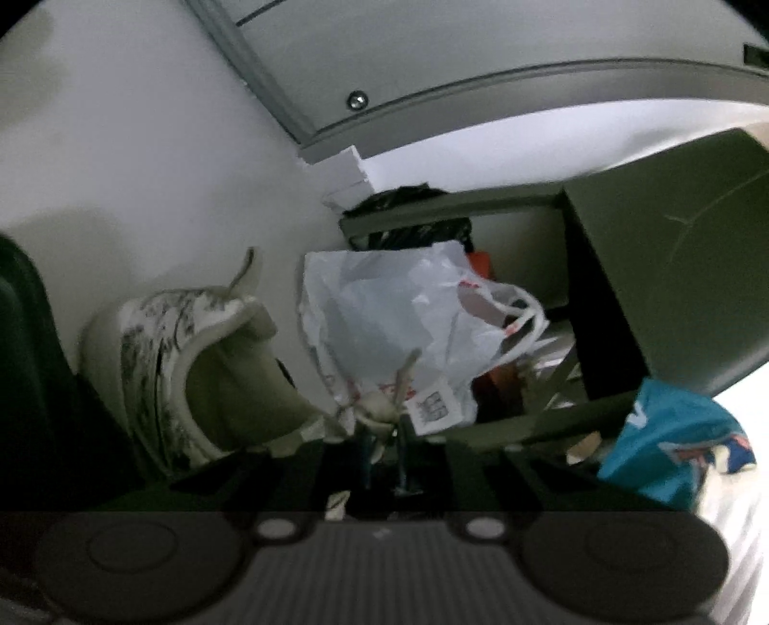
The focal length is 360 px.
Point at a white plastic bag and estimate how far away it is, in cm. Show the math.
Location: (369, 306)
Opposite edges: (311, 347), (545, 328)
Apparent size = sqrt((545 - 311)^2 + (347 - 328)^2) = 235 px
Physical size: about 25.8 cm
Distance = focal length * physical size / apparent size = 360 * 25.8 / 235 = 39.5 cm
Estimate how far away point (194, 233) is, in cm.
25.0
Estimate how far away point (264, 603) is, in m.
0.041
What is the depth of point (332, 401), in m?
0.410
